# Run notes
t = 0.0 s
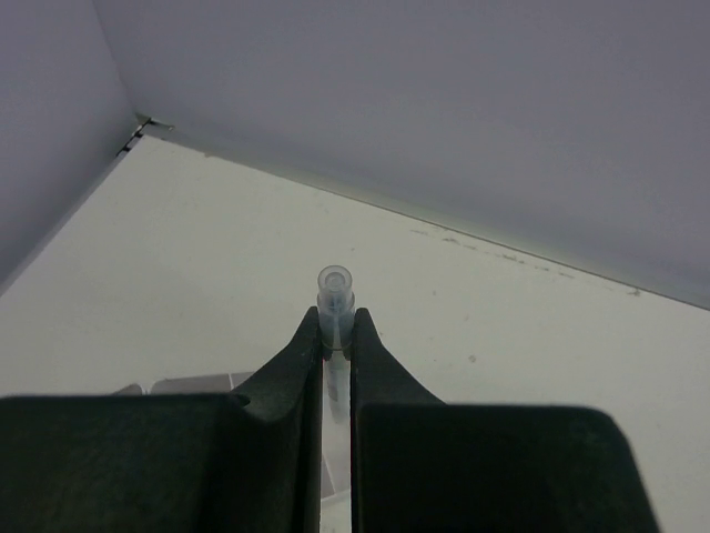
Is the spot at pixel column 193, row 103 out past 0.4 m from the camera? yes
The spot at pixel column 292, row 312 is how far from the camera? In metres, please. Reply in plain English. Seen from the camera, the spot at pixel column 292, row 312 lies at a depth of 0.453 m.
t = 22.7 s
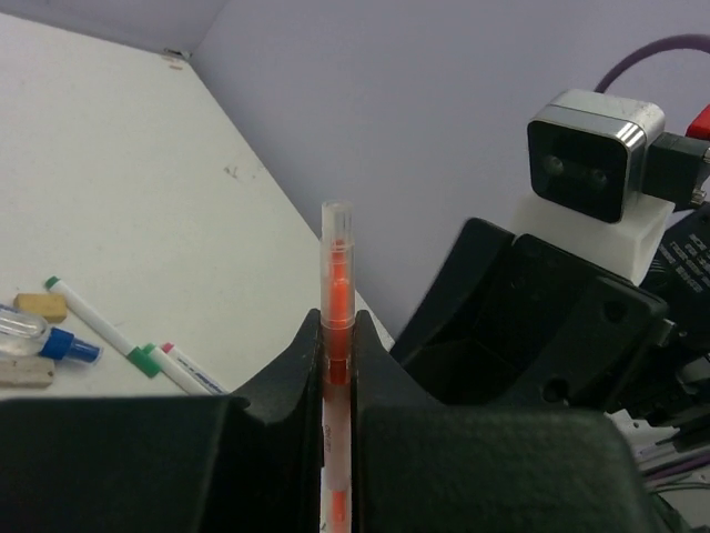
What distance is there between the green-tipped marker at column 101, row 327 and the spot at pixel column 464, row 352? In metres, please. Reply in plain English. The estimated distance from the spot at pixel column 464, row 352 to the green-tipped marker at column 101, row 327 is 0.331 m.
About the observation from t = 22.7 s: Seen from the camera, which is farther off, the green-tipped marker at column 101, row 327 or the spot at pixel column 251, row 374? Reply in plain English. Of the pair the green-tipped marker at column 101, row 327 and the spot at pixel column 251, row 374, the one farther out is the spot at pixel column 251, row 374.
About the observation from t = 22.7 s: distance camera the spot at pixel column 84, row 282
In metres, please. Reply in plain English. The spot at pixel column 84, row 282 is at a depth of 0.397 m.
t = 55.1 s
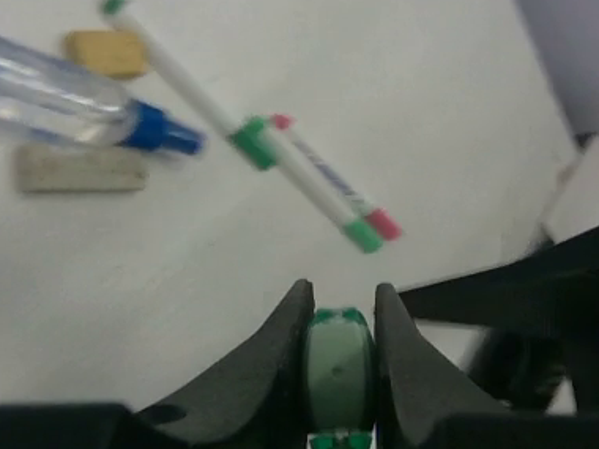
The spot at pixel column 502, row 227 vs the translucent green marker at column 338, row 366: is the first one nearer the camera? no
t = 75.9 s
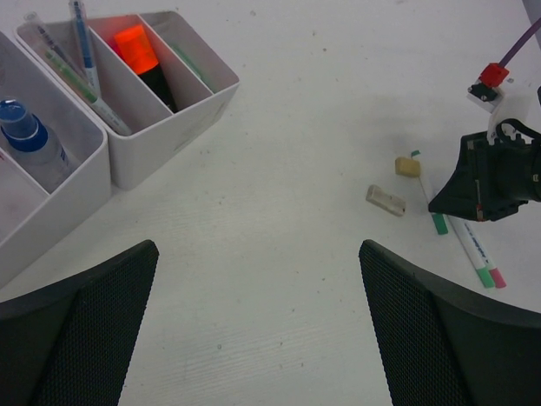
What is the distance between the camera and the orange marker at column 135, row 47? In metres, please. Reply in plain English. The picture puts the orange marker at column 135, row 47 at a depth of 0.274 m.
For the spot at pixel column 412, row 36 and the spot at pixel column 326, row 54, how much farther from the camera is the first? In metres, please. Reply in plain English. The camera's distance to the spot at pixel column 412, row 36 is greater than its distance to the spot at pixel column 326, row 54 by 0.075 m.
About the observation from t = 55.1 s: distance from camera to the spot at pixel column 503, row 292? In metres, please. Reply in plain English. Seen from the camera, the spot at pixel column 503, row 292 lies at a depth of 0.176 m.
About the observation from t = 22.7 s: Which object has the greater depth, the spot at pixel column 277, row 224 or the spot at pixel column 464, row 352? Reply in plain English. Of the spot at pixel column 277, row 224 and the spot at pixel column 464, row 352, the more distant from the viewpoint is the spot at pixel column 277, row 224.
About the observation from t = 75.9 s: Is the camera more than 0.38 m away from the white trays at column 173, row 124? no
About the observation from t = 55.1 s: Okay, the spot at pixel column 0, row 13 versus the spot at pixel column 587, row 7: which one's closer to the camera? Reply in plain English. Between the spot at pixel column 587, row 7 and the spot at pixel column 0, row 13, the nearer to the camera turns out to be the spot at pixel column 0, row 13.
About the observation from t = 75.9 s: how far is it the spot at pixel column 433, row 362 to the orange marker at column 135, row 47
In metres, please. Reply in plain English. The segment joining the spot at pixel column 433, row 362 and the orange marker at column 135, row 47 has a length of 0.293 m.
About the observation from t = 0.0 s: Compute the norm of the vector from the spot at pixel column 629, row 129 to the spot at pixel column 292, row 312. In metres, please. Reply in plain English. From the spot at pixel column 629, row 129 to the spot at pixel column 292, row 312 it is 0.379 m.
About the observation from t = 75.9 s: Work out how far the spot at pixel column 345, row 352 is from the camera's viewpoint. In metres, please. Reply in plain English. The depth of the spot at pixel column 345, row 352 is 0.373 m.
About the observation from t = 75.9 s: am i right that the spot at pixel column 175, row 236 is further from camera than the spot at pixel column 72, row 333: yes
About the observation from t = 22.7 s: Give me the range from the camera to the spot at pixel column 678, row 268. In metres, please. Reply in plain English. The camera's distance to the spot at pixel column 678, row 268 comes out to 0.200 m.
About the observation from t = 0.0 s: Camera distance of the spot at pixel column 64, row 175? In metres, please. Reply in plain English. The range from the camera to the spot at pixel column 64, row 175 is 0.509 m.
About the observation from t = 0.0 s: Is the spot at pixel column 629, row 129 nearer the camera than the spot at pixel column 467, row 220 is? yes
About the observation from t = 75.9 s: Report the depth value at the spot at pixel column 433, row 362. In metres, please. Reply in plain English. The spot at pixel column 433, row 362 appears at a camera distance of 0.087 m.
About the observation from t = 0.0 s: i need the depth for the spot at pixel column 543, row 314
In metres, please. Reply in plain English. The spot at pixel column 543, row 314 is at a depth of 0.489 m.
